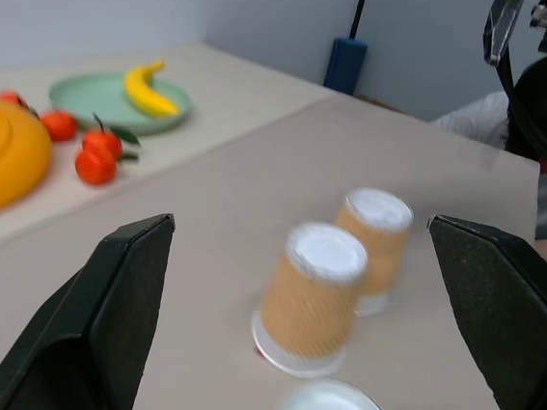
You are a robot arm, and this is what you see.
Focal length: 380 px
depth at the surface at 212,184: 0.429 metres
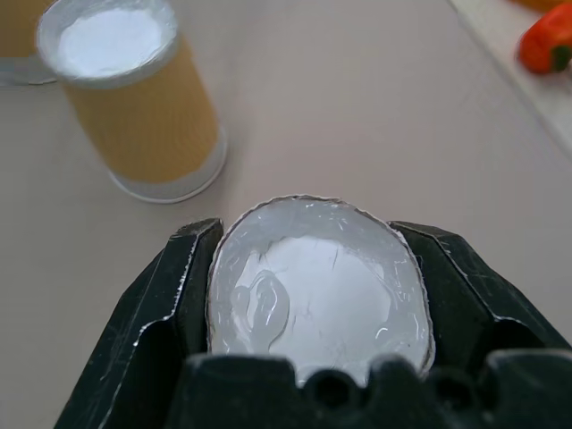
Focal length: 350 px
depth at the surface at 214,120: 0.202 metres
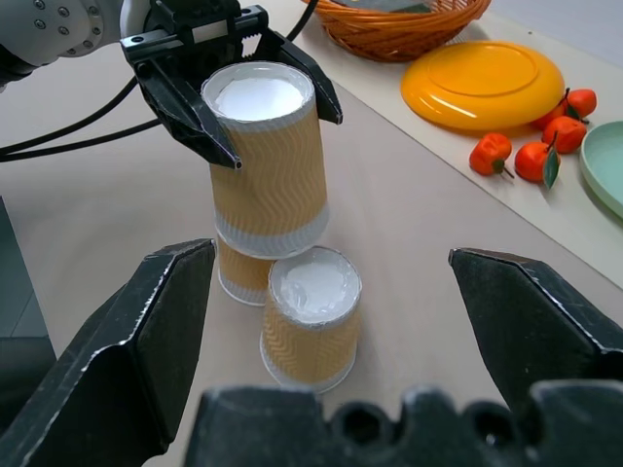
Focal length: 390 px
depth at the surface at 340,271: 0.237 metres
